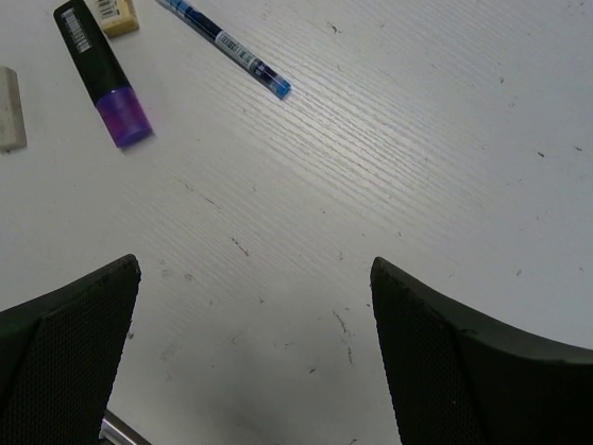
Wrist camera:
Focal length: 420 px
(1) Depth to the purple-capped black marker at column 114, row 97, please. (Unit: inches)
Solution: 10.5 in
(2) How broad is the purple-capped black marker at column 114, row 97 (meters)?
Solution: 0.025 m
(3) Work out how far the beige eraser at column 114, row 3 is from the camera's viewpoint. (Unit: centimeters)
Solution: 27.1 cm
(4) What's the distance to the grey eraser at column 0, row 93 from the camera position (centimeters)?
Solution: 28.0 cm
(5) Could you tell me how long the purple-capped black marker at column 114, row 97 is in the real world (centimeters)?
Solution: 10.5 cm
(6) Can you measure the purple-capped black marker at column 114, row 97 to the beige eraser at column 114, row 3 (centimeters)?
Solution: 6.3 cm
